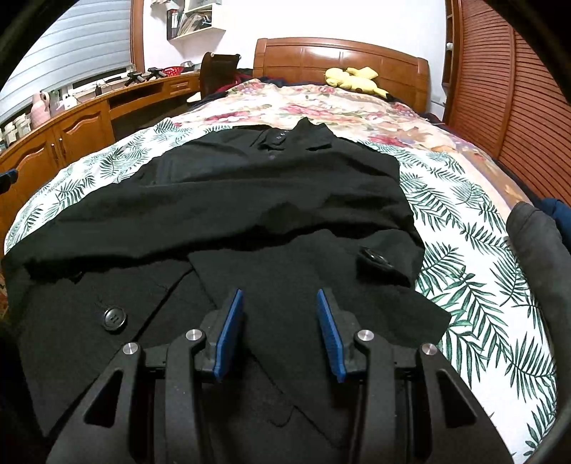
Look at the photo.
Less than 8 inches between the lens and the large button seen at column 114, row 318? Write 1 for yes and 0 for no.
1
Depth estimate for point column 326, row 130, please. Report lengths in inches.
The depth of point column 326, row 130 is 17.1 inches.
What's the depth of point column 131, row 177 in this frame? Report lengths in inches.
Point column 131, row 177 sits 11.9 inches from the camera.
